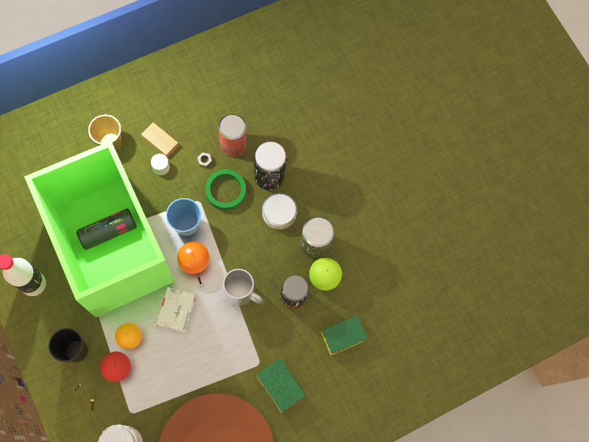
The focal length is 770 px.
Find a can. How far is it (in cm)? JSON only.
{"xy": [233, 135], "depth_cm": 183.6}
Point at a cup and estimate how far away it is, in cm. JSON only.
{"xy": [105, 130], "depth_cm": 192.7}
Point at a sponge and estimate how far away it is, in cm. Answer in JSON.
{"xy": [280, 385], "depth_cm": 176.7}
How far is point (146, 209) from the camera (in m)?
1.898
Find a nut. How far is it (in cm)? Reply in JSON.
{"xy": [202, 157], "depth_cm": 193.5}
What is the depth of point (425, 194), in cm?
195.3
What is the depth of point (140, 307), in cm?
183.0
